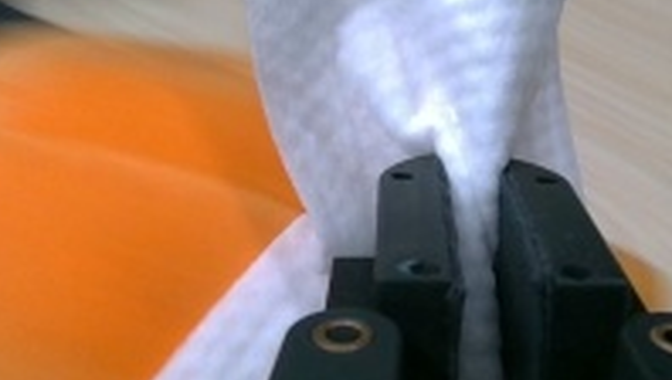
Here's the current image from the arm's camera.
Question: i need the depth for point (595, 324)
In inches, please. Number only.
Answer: 2.9

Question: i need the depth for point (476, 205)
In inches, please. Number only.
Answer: 3.9

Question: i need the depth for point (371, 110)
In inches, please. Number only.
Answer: 4.3

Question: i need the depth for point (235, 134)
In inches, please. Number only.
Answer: 4.6

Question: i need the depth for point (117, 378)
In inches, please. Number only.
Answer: 4.1

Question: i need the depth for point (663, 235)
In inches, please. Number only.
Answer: 8.5

